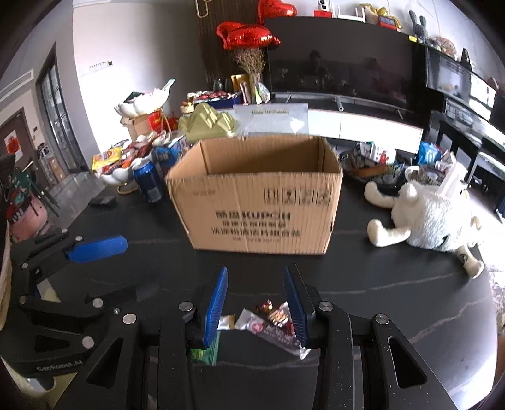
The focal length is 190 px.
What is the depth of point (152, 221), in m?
0.417
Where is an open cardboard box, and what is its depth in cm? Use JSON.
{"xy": [259, 202], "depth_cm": 24.6}
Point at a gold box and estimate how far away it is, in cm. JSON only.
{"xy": [208, 123], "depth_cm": 49.7}
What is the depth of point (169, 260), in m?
0.335
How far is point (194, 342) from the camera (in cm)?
6.1
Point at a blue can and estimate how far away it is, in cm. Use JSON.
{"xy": [148, 183], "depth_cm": 42.6}
